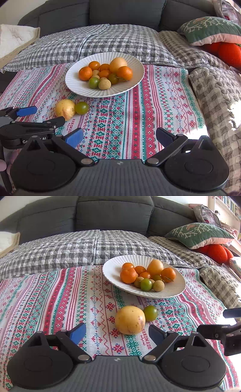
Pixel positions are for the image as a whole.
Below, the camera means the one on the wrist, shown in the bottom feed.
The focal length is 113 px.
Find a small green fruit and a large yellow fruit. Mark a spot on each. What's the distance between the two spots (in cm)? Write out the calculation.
Small green fruit: at (150, 313), depth ≈ 18.6 cm
Large yellow fruit: at (130, 319), depth ≈ 16.2 cm
Gap in the image plane ≈ 3.9 cm
Depth gap = 18.6 − 16.2 = 2.4 cm
Distance = √(gap in the image plane² + depth gap²) = √(3.9² + 2.4²) = 4.6 cm
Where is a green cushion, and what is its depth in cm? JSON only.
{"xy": [198, 233], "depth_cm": 37.6}
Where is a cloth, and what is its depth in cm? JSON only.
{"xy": [60, 301], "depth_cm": 21.5}
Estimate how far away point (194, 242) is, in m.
0.398
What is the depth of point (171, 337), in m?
0.085
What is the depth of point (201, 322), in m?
0.190
